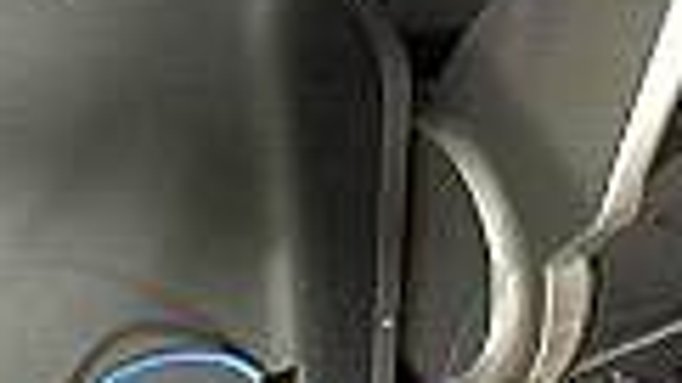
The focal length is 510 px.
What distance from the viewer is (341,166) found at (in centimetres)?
18.6

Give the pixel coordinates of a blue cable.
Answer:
(160, 357)

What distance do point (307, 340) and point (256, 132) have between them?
0.293 ft

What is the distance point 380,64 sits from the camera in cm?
16.7

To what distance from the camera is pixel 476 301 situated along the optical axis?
16.2cm

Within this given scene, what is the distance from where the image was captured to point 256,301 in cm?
20.4

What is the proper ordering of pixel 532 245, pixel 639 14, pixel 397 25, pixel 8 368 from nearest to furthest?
pixel 639 14 < pixel 532 245 < pixel 8 368 < pixel 397 25

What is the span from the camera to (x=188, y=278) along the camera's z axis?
0.633ft

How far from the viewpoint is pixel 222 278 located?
0.649ft

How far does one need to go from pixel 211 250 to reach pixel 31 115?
0.243ft

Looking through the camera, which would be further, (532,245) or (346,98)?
(346,98)

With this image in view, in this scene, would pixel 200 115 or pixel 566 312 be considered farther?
pixel 200 115

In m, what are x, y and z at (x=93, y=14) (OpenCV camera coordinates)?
(-0.079, -0.057, 0.165)

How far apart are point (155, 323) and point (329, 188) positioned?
0.083 metres

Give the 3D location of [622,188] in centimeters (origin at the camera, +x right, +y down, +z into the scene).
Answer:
(7.3, -0.1, 12.8)

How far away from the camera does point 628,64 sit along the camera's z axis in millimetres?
121

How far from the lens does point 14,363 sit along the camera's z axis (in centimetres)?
17.3

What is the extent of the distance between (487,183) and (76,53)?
0.450ft
